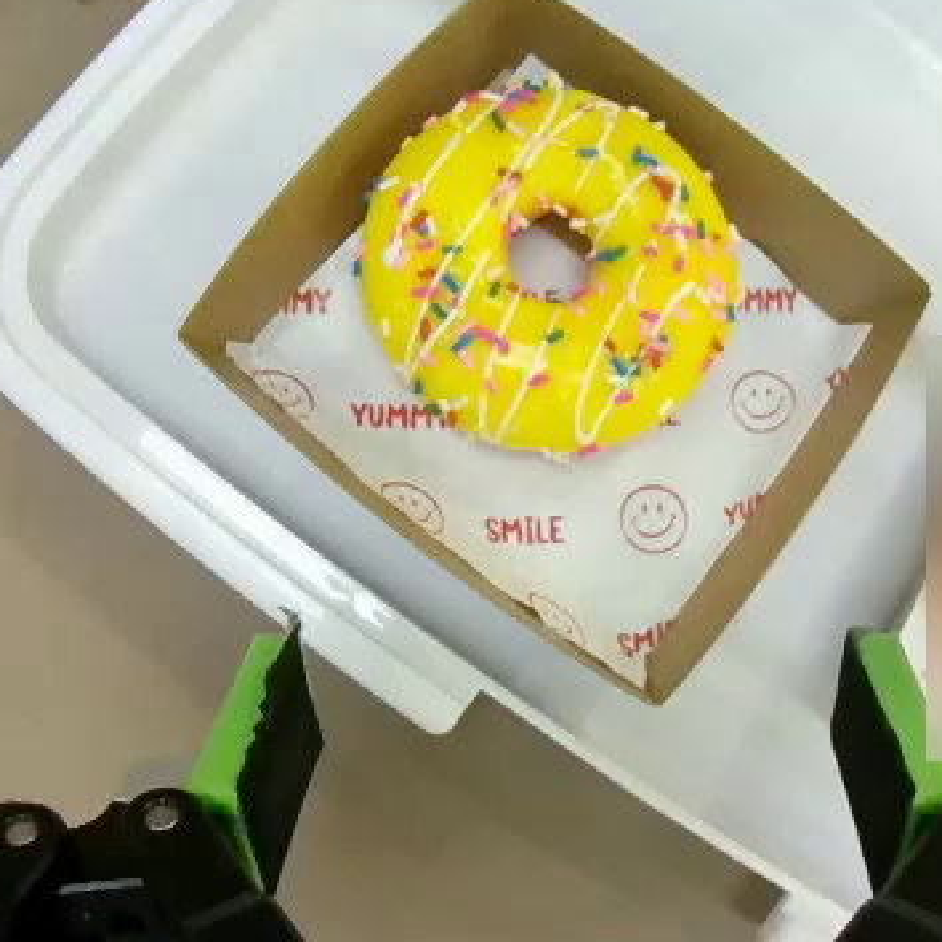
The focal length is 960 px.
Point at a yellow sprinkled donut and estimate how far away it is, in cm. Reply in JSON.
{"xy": [562, 379], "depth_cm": 21.6}
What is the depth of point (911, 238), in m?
0.271
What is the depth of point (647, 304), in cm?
22.2
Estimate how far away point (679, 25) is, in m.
0.272
